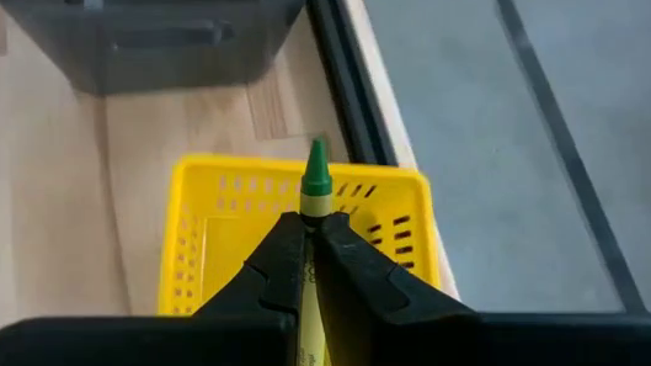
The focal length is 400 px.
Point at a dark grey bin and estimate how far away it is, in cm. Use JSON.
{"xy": [148, 17], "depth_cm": 16.2}
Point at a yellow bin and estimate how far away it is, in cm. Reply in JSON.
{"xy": [233, 192], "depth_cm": 18.2}
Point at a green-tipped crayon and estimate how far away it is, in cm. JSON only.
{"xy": [318, 181], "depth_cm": 10.1}
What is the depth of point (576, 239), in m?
1.180
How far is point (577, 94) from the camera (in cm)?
134.8
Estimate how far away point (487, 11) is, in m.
1.388
